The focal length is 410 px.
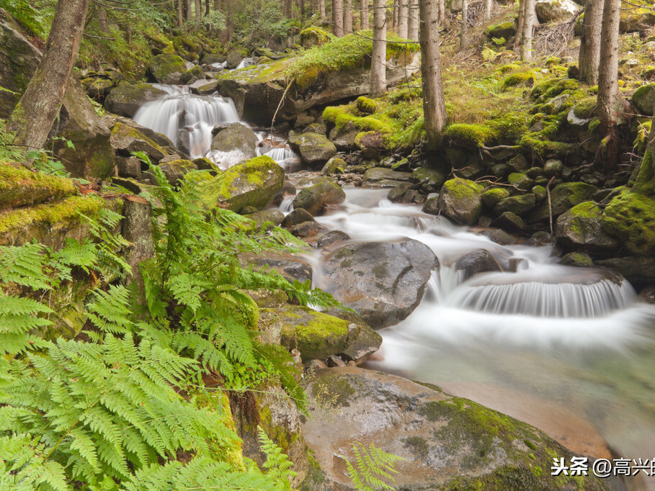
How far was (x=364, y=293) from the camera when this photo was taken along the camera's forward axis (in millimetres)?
6792

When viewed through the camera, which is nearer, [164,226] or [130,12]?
[164,226]

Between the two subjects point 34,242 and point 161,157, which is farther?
point 161,157

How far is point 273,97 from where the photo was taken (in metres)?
16.9

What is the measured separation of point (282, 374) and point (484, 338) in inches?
196

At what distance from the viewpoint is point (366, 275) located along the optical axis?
7128 mm

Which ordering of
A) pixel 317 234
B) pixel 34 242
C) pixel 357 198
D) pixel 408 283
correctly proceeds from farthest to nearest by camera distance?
pixel 357 198 > pixel 317 234 > pixel 408 283 > pixel 34 242

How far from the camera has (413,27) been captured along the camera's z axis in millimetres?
18586

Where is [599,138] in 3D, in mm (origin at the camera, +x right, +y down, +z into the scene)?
(6128, -2407, 9038)

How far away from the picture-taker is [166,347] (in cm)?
236

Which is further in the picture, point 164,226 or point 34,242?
point 164,226

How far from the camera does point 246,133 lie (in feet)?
48.0

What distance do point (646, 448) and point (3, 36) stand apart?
9.09 meters

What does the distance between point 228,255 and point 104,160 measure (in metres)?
4.31

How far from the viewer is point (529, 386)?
17.9 feet

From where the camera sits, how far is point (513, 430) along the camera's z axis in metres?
3.53

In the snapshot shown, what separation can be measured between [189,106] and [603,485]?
53.6 feet

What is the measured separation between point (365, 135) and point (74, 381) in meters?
13.8

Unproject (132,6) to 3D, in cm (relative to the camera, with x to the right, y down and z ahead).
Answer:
(-559, -687, 1175)

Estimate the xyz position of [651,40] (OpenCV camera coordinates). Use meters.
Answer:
(10.90, -6.89, 13.48)

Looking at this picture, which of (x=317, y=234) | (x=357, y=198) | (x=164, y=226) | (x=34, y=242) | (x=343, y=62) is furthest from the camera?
(x=343, y=62)

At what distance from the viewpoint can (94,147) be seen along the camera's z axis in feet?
18.8

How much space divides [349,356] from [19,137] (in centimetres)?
417
